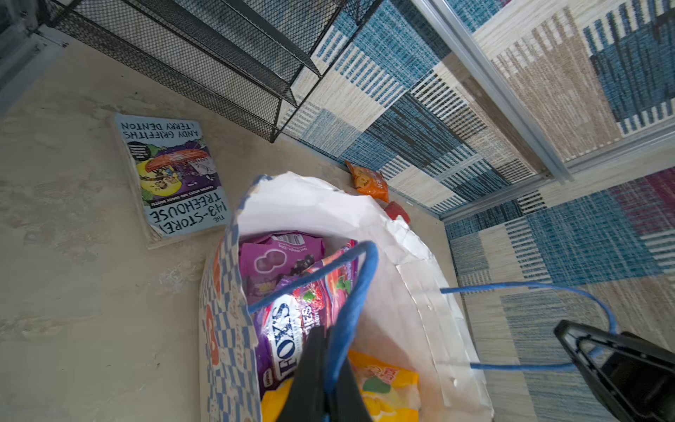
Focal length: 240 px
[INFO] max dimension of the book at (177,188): 19.8 cm.
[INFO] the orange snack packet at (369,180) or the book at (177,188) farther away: The orange snack packet.
